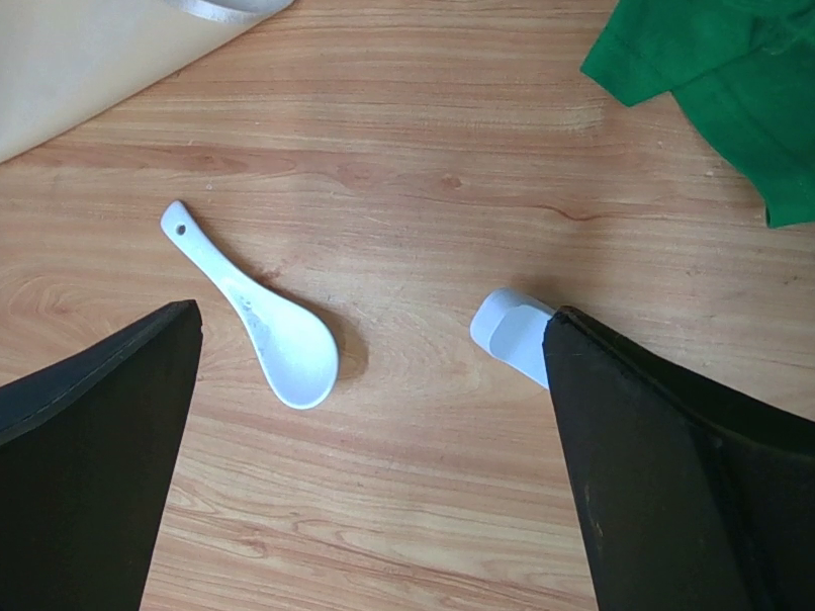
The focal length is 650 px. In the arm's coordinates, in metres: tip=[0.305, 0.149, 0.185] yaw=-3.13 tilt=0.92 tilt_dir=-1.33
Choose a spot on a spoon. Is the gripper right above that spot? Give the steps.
Spoon: at (295, 349)
Spot straight below the gripper: (477, 282)
Gap right in the image ≈ -0.089 m
Gap up in the image ≈ -0.033 m
Image right, in the arm's axes = (cos(yaw), sin(yaw)) = (cos(-3.13), sin(-3.13)) = (-1.000, -0.012)
Image up, in the arm's axes = (-sin(yaw), cos(yaw)) = (0.012, -1.000)
Move = gap right × image right + gap up × image up = -0.089 × (-1.000, -0.012) + (-0.033) × (0.012, -1.000) = (0.089, 0.034) m
Goal = tip + move = (0.305, 0.149) + (0.089, 0.034) = (0.394, 0.183) m
Length of the move = √(0.089² + 0.034²) = 0.095 m
Lined up (within 0.02 m)? 0.095 ≥ 0.02, so no
